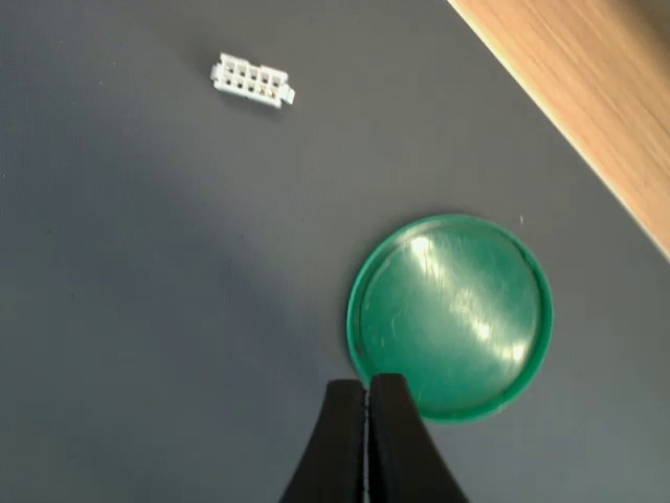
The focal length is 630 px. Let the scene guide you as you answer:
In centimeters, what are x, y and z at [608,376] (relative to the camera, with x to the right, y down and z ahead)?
(12.1, 5.5, 28.3)

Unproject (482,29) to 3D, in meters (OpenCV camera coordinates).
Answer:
(0.059, -0.089, 0.257)

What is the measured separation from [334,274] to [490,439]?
10.2 cm

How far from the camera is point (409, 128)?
0.853ft

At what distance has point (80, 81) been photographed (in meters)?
0.247

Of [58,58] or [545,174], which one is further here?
[545,174]

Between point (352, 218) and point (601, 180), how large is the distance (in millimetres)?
107

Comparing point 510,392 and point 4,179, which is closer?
point 4,179

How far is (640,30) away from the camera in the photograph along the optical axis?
0.861ft

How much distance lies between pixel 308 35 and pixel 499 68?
0.079m

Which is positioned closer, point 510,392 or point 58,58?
point 58,58

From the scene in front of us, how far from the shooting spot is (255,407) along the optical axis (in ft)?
0.891

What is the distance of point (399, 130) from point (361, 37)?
1.55 inches

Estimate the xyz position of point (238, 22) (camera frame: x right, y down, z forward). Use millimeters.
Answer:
(-38, -89, 249)

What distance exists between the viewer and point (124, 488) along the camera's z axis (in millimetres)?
272

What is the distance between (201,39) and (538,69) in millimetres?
136

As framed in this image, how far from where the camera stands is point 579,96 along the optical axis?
0.868ft

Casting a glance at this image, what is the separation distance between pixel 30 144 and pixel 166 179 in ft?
0.173

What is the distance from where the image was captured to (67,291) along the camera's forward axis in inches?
10.16

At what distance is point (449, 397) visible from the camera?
275mm

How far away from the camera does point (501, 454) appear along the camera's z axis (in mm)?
284
